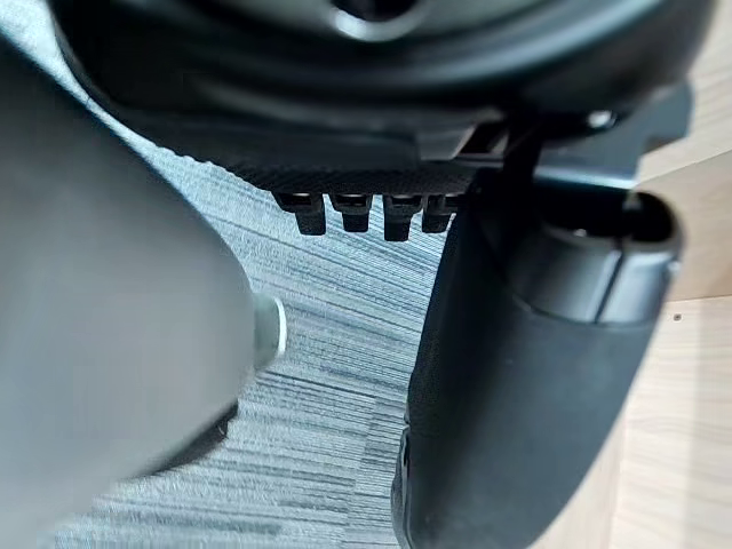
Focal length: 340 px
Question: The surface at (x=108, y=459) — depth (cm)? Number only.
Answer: 9.0

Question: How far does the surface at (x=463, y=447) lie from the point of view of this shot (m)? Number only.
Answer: 0.054

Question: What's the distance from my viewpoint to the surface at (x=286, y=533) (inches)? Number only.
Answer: 18.3

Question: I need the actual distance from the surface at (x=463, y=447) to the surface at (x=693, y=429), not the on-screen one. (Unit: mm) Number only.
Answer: 675

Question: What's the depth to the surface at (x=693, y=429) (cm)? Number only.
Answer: 51.1

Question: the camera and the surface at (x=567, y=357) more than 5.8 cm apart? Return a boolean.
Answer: False

